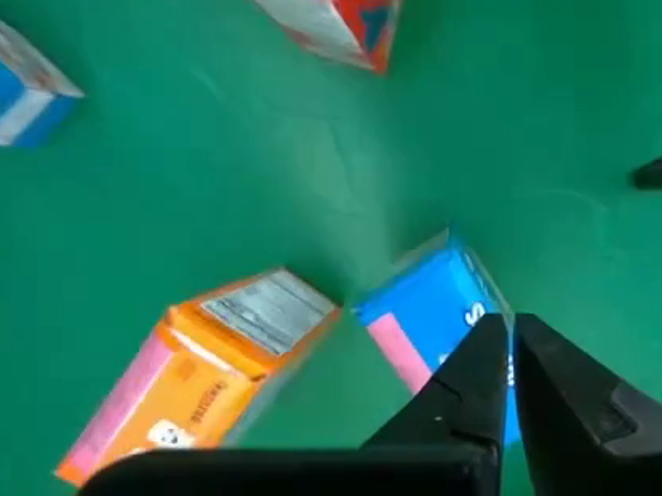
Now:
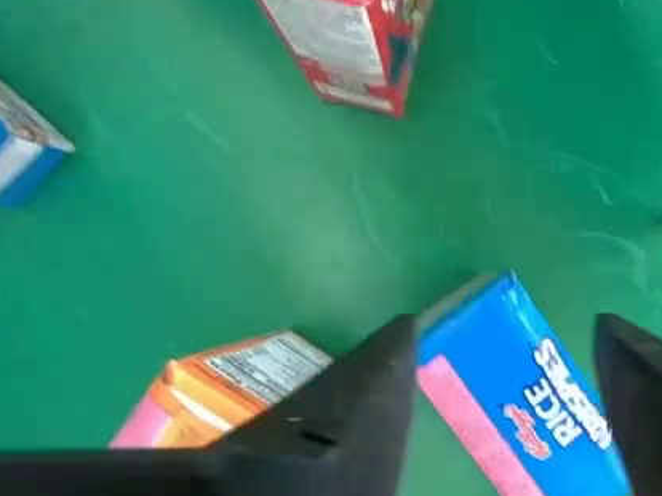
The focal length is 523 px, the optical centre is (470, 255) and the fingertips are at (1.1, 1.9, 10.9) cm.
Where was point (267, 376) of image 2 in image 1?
[256, 316]
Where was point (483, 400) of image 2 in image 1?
[422, 350]
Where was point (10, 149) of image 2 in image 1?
[24, 99]
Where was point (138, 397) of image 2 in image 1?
[145, 334]
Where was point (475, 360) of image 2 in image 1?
[418, 318]
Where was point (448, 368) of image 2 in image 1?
[395, 324]
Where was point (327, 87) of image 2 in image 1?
[312, 47]
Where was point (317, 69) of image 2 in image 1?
[301, 35]
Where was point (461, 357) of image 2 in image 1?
[407, 315]
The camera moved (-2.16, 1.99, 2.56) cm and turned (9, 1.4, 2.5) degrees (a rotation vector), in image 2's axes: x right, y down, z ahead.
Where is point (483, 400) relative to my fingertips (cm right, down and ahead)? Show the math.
In image 1: (422, 350)
Lens distortion: small
With the camera's turn undone = (422, 350) rotated by (-9, -1.4, -2.5) degrees = (413, 441)
Parallax in x = 413 - 483 = -70 px
Pixels from centre = 413 - 470 = -57 px
Depth = (focal length × move right - pixels from centre × move ahead) / parallax = (523 × (-2.16) - (-57) × 2.56) / (-70) = (-1129.68 - (-145.92)) / (-70) = -983.76 / (-70) = 14.1 cm
Right of the camera = (x - centre x) × depth / focal length = (483 - 470) × 14.1 / 523 = 0.4 cm
Down from the camera = (y - centre y) × depth / focal length = (400 - 255) × 14.1 / 523 = 3.9 cm
Offset = (right, down, depth) - fingertips = (0.4, 3.9, 14.1) - (1.1, 1.9, 10.9) = (-0.7, 2.0, 3.2) cm
Is that point where the fingertips would close? no
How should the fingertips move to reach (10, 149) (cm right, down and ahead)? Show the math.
In image 1: (24, 99)
Lens distortion: small
With the camera's turn undone = (24, 99) rotated by (-9, -1.4, -2.5) degrees = (11, 202)
Parallax in y = 202 - 149 = 53 px
Pixels from centre = 202 - 255 = -53 px
Depth = (focal length × move down - pixels from centre × move ahead) / parallax = (523 × 1.99 - (-53) × 2.56) / 53 = (1040.77 - (-135.68)) / 53 = 1176.45 / 53 = 22.2 cm
Right of the camera ≈ -19.8 cm
Down from the camera ≈ -4.6 cm
Offset = (right, down, depth) - fingertips = (-19.8, -4.6, 22.2) - (1.1, 1.9, 10.9) = (-20.9, -6.5, 11.3) cm
Is that point where the fingertips would close? no
